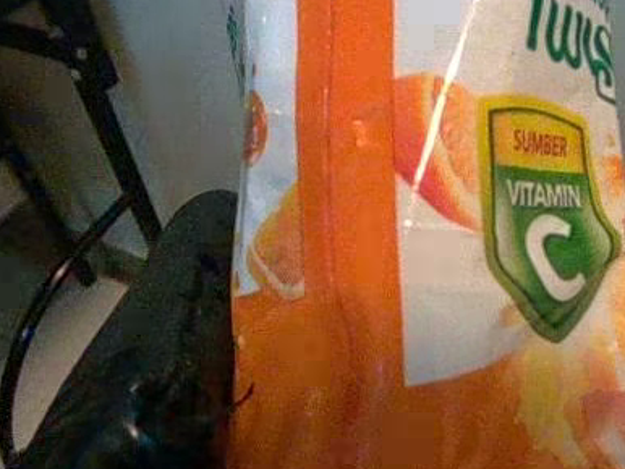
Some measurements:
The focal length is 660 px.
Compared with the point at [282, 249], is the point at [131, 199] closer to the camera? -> No.
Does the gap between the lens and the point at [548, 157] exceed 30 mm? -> Yes.
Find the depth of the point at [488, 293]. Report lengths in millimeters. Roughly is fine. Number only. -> 61
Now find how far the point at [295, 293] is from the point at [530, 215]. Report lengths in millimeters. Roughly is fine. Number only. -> 24
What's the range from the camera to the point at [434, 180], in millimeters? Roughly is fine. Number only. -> 61
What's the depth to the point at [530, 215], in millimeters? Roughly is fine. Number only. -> 63
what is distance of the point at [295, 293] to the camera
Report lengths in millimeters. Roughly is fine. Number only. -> 64
